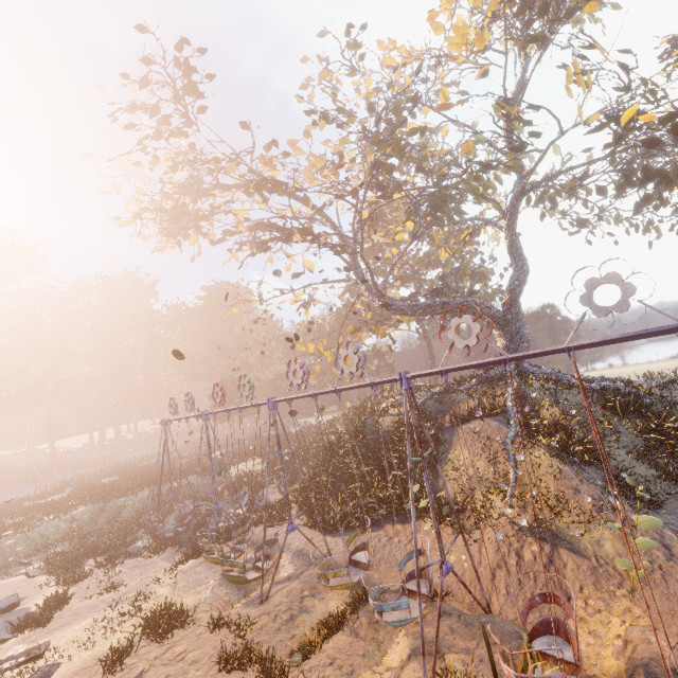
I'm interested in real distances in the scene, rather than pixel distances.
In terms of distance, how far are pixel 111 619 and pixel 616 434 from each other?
19800 millimetres

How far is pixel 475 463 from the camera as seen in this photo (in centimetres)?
1440

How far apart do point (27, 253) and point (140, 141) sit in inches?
2427

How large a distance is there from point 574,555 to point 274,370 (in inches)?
2259

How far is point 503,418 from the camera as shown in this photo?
53.2 feet

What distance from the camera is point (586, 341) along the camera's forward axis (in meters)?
5.80

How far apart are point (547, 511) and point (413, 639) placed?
19.6ft

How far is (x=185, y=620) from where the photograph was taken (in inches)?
399

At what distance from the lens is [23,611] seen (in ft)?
42.1

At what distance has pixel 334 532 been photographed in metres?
14.9

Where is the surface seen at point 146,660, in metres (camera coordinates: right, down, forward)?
(-5.12, 8.57, 9.03)

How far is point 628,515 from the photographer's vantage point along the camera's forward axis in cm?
1055

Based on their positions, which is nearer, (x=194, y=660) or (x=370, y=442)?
(x=194, y=660)

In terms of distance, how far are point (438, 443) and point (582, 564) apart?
7.40 meters

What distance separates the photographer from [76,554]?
1716 cm

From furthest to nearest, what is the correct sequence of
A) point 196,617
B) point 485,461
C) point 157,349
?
point 157,349 → point 485,461 → point 196,617

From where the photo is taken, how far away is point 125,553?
1697 centimetres

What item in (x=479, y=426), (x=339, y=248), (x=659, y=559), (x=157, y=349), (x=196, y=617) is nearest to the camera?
(x=659, y=559)

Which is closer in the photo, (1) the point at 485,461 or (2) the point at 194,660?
(2) the point at 194,660

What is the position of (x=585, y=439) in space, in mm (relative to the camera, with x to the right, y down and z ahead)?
(9962, 4049, 13711)

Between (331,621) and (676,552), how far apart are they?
31.8ft

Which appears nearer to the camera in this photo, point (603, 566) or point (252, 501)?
point (603, 566)

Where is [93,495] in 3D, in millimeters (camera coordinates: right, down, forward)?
(-19273, 12280, 26641)
